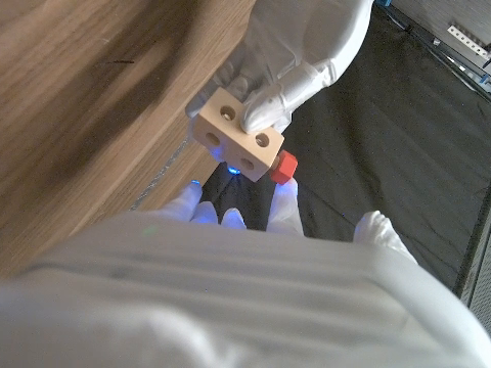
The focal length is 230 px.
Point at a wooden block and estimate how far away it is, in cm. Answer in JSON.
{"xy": [247, 149], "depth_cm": 17.0}
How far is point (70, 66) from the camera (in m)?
0.16
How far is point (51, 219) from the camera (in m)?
0.23
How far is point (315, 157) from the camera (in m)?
0.73
